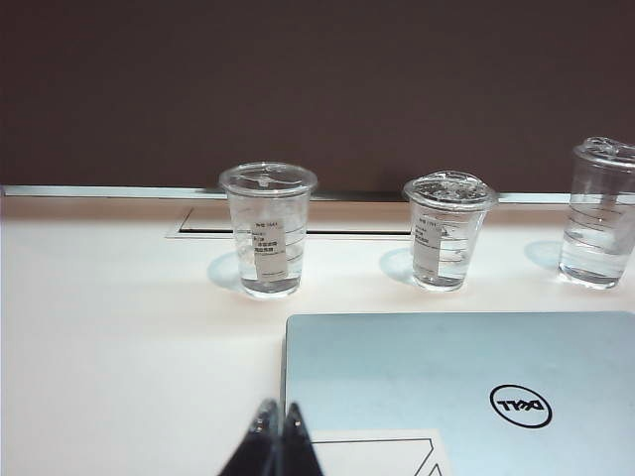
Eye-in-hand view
Operator: Find the displacement vector from the gripper fingertips to the laptop, in inches, with components along the camera axes, x right, y down, z forward.
Robot: (5.9, 2.9, 9.1)
Operator: Output the position of the taller cup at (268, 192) minus the position of the fingertips, along camera axes x right, y down, z forward, in inches.
Robot: (-1.7, -3.2, 12.6)
